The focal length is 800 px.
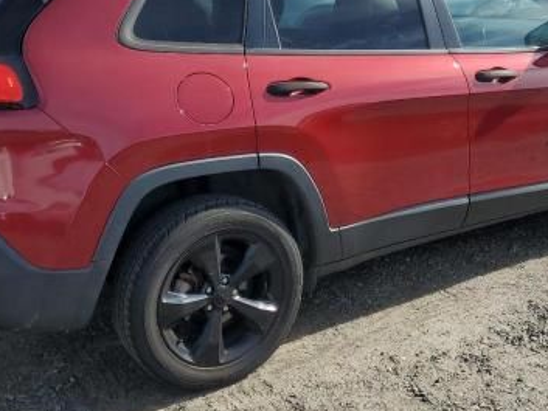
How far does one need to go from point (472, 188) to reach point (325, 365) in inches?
43.2

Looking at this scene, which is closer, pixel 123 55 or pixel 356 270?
pixel 123 55

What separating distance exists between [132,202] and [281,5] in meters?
1.00

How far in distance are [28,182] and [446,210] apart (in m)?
1.88

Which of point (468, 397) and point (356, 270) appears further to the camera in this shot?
point (356, 270)

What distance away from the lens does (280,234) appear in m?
3.09

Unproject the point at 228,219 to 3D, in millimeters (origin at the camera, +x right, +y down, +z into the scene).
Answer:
(-165, 50, 2953)

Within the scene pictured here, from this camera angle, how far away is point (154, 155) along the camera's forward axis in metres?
2.75

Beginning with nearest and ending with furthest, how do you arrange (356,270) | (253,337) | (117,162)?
(117,162) < (253,337) < (356,270)

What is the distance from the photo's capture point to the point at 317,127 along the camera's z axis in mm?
3091

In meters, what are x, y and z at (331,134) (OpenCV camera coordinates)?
(0.23, -0.28, 3.14)

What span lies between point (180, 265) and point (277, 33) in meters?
0.97

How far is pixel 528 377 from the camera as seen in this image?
10.3 feet

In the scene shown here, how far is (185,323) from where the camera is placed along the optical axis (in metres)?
3.11

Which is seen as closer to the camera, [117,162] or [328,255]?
[117,162]

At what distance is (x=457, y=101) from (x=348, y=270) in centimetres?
115

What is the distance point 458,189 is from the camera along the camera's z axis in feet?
11.9

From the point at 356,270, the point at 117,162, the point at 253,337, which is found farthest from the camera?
the point at 356,270

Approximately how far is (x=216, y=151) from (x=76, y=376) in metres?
1.11

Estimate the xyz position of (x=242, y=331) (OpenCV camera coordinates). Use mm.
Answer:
(-121, 495, 3207)

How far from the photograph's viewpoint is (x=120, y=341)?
3270 millimetres

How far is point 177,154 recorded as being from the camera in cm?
280

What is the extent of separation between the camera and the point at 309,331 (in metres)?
3.59
